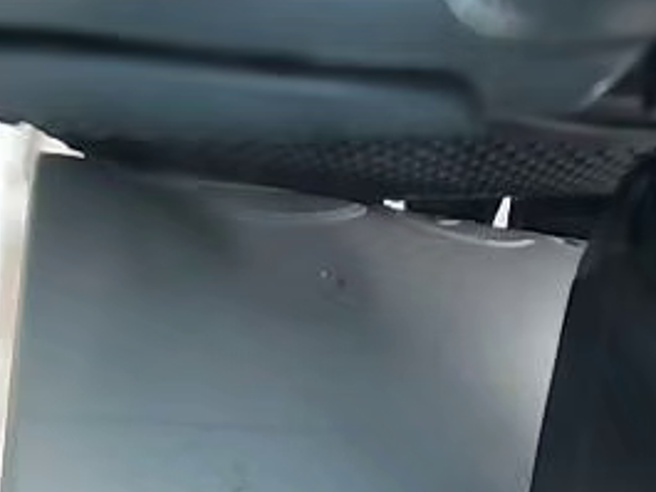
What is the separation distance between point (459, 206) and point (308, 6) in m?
0.039

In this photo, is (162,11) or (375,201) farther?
(375,201)

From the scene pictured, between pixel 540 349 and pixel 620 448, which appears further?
pixel 540 349

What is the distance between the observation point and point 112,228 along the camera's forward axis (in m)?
0.079

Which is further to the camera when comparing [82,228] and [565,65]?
[82,228]

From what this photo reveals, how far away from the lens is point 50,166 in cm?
8.0

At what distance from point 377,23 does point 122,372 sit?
42 mm

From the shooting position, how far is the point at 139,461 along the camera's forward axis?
7.4cm

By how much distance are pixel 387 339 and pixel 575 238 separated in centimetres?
2.6

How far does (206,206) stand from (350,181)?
0.62 inches

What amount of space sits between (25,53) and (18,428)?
0.034 meters

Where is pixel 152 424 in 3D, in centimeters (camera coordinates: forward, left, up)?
(7.5, 1.8, -1.8)

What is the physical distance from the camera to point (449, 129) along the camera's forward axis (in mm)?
66

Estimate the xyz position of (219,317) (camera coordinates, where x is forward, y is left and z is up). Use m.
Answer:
(0.079, 0.011, -0.008)

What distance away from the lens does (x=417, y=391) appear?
7.9 centimetres

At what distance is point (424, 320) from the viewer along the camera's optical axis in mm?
82

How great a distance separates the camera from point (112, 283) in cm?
7.7

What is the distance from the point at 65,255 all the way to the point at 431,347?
39mm

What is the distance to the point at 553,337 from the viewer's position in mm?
82

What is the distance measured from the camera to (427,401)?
3.11 inches

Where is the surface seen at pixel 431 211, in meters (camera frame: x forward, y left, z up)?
(0.086, -0.012, 0.004)
